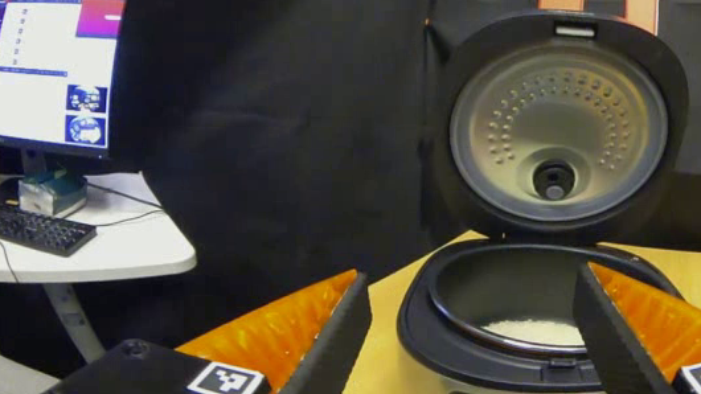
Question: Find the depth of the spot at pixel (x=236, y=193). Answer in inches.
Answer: 36.5 inches

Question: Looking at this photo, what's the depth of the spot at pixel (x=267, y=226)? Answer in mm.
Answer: 978 millimeters

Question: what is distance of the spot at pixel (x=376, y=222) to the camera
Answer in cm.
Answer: 109.5 centimeters

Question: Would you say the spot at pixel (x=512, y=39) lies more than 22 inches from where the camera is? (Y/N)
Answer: N

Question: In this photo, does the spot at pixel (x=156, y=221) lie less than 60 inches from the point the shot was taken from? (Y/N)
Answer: Y

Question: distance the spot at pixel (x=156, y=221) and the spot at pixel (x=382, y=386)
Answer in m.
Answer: 0.466 meters

